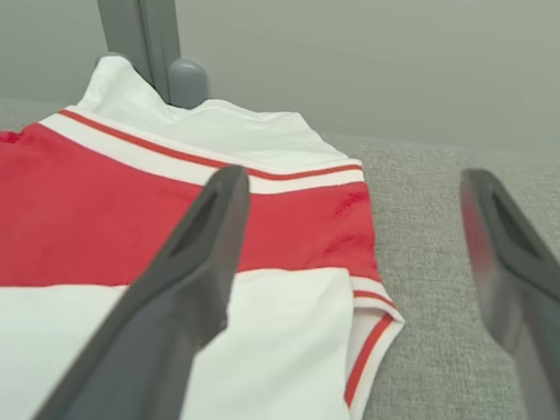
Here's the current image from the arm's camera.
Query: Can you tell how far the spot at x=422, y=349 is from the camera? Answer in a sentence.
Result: The distance from the camera to the spot at x=422, y=349 is 8 in.
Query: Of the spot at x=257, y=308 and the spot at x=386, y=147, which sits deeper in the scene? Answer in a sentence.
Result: Of the spot at x=257, y=308 and the spot at x=386, y=147, the more distant from the viewpoint is the spot at x=386, y=147.
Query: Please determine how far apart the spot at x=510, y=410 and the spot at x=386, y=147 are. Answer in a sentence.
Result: The actual distance between the spot at x=510, y=410 and the spot at x=386, y=147 is close to 6 in.
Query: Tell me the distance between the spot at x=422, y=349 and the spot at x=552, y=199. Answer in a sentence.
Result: The straight-line distance between the spot at x=422, y=349 and the spot at x=552, y=199 is 5 in.
